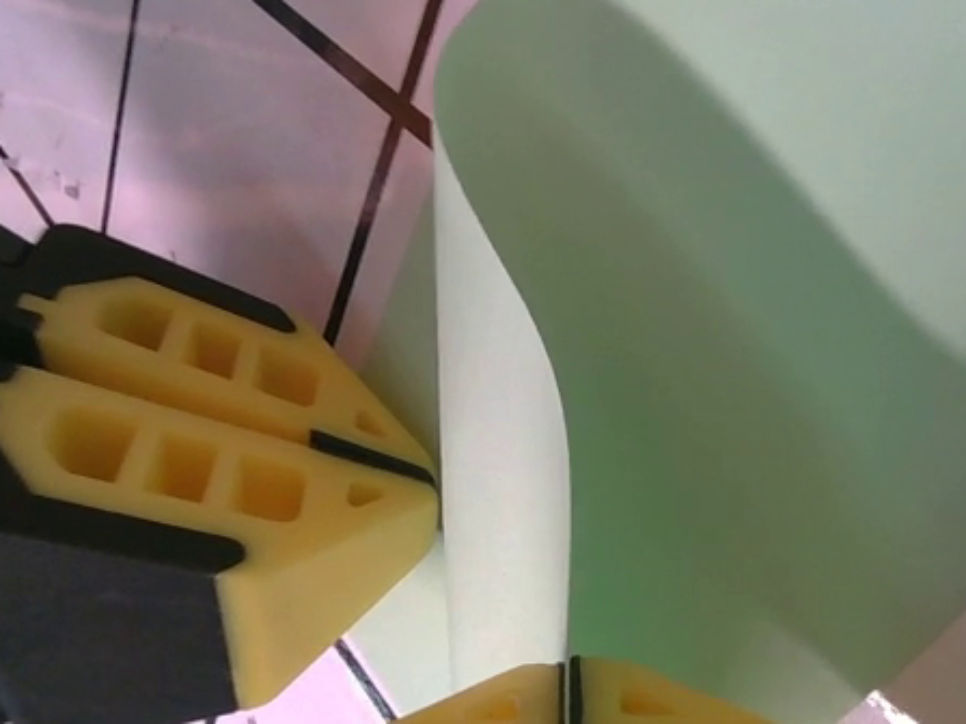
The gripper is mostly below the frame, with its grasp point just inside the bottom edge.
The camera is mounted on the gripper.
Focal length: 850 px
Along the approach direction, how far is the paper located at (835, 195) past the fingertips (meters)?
It's 0.024 m.
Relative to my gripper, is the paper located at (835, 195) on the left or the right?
The answer is right.
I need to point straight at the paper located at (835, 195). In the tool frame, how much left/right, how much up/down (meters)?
Shift 0.028 m right and 0.051 m up.
